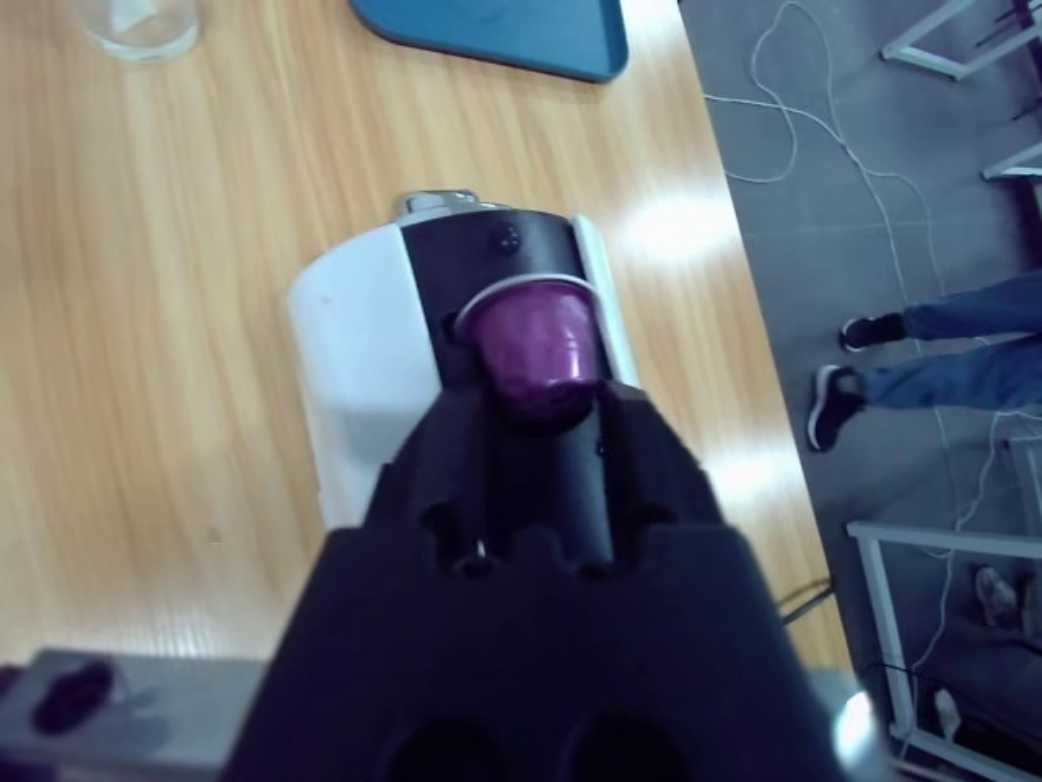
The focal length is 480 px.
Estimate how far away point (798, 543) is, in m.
0.46
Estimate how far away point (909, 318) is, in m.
1.53
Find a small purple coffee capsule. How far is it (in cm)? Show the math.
Position in the image: (538, 336)
Opposite edges: (480, 352), (595, 348)
Size in the image = √((595 - 480)² + (352 - 348)²) = 115 px
Real size ≈ 2.9 cm
Distance = focal length · real size / size in the image = 480 · 2.9 / 115 = 12.1 cm
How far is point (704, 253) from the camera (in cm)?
44.8
